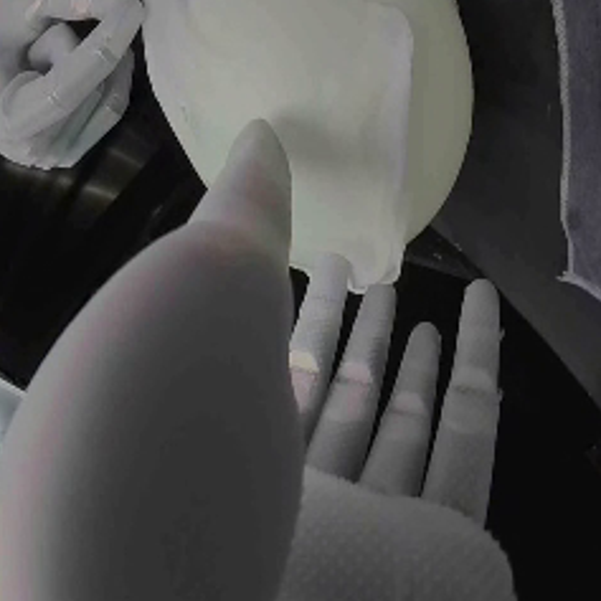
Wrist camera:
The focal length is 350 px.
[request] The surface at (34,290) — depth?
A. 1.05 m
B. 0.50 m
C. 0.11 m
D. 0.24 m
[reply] A. 1.05 m
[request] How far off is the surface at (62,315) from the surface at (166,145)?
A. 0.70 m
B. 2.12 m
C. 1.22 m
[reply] A. 0.70 m
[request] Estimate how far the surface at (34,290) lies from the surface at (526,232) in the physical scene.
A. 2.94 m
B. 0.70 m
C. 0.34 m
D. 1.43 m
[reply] D. 1.43 m
